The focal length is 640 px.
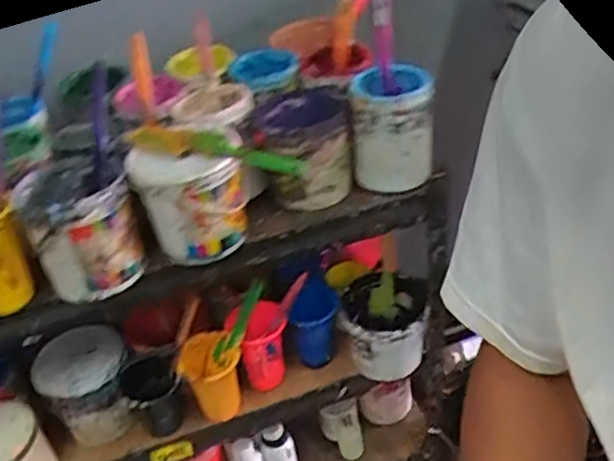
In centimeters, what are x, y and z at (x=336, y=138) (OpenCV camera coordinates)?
(3.4, -10.8, 75.9)

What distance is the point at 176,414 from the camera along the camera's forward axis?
91.6cm

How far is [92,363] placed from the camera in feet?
2.969

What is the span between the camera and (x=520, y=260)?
37.5cm

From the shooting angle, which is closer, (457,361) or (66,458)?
(66,458)

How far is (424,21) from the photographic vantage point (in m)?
0.968

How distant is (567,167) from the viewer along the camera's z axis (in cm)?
30.3

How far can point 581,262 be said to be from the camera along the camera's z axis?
0.312 meters

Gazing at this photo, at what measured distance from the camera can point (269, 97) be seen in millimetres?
823

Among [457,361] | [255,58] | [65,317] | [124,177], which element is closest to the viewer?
[124,177]

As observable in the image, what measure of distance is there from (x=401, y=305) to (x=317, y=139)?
0.341 metres

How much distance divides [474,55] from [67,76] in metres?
0.620

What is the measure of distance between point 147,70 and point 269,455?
0.646 m

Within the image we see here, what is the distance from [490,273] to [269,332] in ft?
1.670

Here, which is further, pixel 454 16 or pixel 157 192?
pixel 454 16

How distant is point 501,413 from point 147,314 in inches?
24.69

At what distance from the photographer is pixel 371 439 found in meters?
1.144

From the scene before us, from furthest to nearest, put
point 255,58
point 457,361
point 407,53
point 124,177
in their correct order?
point 457,361 → point 407,53 → point 255,58 → point 124,177

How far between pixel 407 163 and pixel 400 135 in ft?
0.147

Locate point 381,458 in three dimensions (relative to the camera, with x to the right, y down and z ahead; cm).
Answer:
(13.1, 40.4, 114.1)

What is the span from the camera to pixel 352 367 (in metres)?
0.977

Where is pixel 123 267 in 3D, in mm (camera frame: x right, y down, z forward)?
(-205, 42, 718)

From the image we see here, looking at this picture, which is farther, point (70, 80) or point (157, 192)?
point (70, 80)
